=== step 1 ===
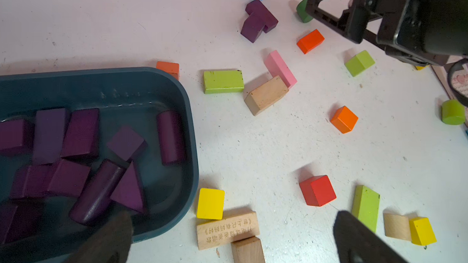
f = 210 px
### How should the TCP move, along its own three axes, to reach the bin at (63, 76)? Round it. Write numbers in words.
Left seventeen centimetres; up two centimetres; forward fourteen centimetres.

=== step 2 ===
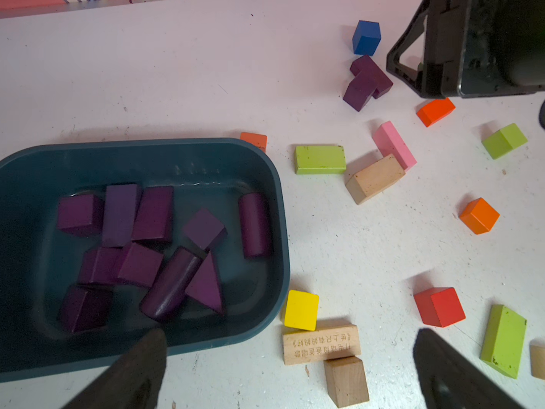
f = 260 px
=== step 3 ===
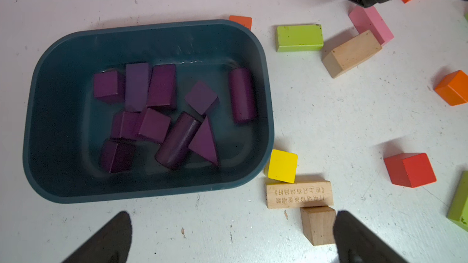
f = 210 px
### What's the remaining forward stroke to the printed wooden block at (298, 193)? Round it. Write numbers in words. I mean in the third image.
Eleven centimetres.

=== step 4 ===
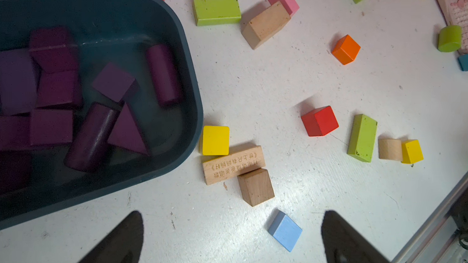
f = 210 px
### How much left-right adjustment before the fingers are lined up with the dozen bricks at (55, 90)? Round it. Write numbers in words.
Left seventeen centimetres.

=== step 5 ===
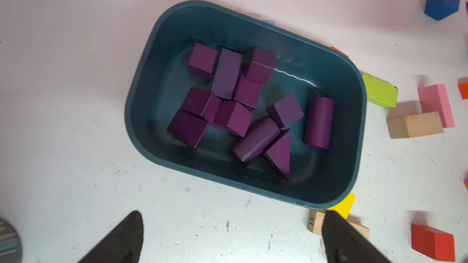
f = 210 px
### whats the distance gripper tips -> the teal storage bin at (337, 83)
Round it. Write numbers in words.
Twenty-three centimetres.

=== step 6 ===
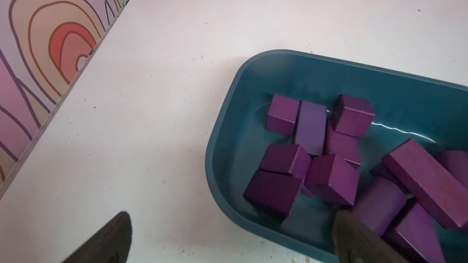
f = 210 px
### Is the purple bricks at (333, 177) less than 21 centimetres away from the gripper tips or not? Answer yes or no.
Yes.

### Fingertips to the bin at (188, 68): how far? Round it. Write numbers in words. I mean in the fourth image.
Fourteen centimetres.

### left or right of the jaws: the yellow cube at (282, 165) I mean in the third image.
Right.

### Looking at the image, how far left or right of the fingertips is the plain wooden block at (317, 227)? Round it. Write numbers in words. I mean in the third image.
Right nine centimetres.

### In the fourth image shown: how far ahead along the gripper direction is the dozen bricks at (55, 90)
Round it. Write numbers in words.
Twelve centimetres.

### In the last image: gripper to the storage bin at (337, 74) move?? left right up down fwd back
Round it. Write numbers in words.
Right eleven centimetres; up two centimetres; forward fourteen centimetres.

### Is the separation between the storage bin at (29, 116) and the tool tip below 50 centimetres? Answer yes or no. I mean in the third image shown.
Yes.

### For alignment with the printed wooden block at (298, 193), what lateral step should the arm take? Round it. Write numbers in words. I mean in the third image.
Right seven centimetres.

